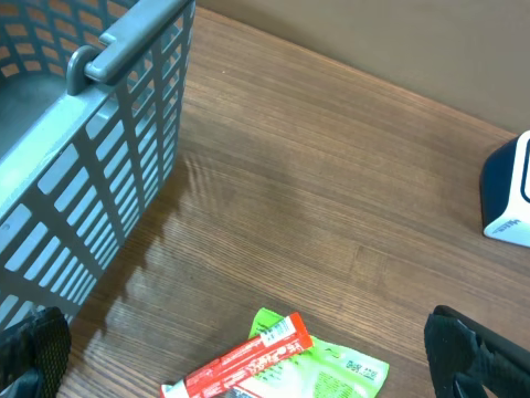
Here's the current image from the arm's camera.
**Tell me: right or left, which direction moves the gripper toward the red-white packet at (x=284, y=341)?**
right

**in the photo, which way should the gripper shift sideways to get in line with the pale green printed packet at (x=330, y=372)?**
right

